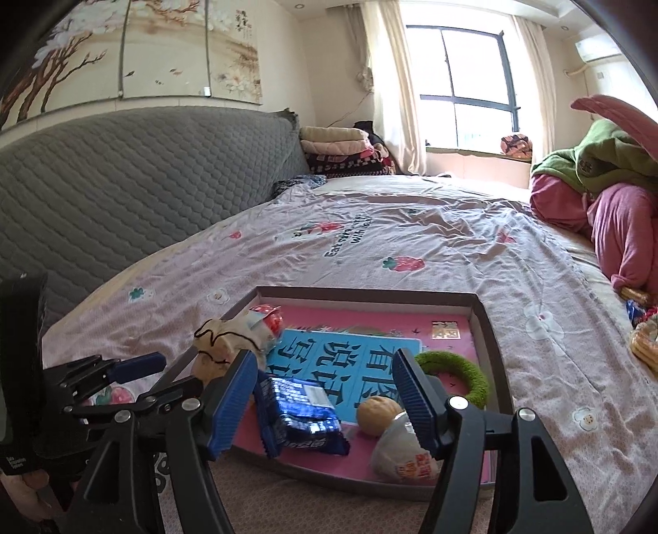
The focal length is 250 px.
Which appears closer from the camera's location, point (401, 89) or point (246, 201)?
point (246, 201)

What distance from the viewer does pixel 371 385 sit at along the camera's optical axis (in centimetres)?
21.3

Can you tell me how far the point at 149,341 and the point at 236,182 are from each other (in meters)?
0.97

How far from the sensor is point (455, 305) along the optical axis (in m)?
0.28

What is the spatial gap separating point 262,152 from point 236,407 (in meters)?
1.45

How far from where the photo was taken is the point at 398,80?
71.97 inches

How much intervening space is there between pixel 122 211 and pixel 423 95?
11.481 feet

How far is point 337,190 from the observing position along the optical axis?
46.91 inches

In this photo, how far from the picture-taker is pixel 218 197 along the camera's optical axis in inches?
37.95

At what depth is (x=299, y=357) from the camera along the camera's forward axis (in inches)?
10.19

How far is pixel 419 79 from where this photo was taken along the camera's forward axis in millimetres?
2291

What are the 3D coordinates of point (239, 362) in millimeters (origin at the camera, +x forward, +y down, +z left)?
(101, 33, 38)

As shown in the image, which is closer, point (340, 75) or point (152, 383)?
point (152, 383)

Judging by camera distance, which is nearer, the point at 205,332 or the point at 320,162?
the point at 205,332

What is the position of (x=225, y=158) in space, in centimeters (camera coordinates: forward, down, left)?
(99.1, -59.6, 46.7)

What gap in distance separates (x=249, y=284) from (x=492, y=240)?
50.2cm

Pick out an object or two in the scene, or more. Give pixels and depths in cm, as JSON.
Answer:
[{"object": "blue packet", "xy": [301, 415], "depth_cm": 14.8}]

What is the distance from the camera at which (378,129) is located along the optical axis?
2.20 metres
